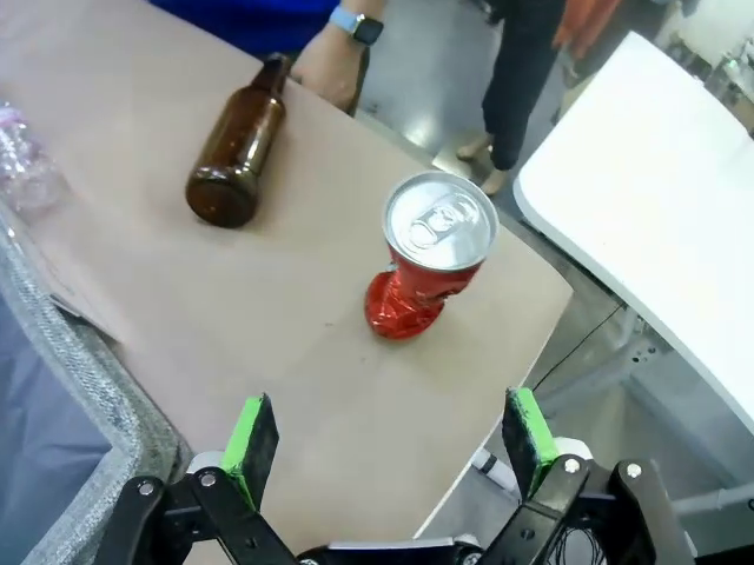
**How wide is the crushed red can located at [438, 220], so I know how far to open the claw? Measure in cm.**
4.0 cm

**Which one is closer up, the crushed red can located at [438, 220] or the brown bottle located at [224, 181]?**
the crushed red can

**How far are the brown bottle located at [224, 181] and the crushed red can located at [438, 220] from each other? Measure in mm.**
154 mm

